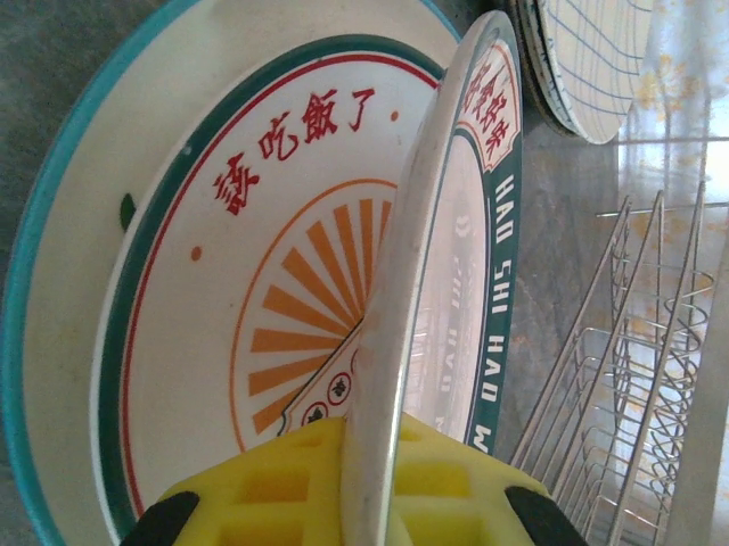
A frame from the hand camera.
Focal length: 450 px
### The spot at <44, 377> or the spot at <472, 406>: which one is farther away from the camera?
It would be the spot at <472, 406>.

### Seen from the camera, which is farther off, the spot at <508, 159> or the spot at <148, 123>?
My answer is the spot at <508, 159>.

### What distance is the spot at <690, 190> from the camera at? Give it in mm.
I'd estimate 442 mm.

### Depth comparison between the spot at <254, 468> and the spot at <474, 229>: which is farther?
Probably the spot at <474, 229>.

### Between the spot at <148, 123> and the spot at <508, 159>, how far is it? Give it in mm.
I'd say 121 mm.

